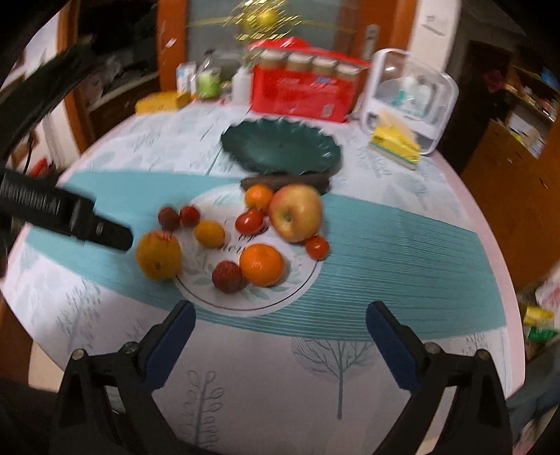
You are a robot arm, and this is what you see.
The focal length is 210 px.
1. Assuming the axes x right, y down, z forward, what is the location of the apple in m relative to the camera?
(0.017, -0.036, 0.222)
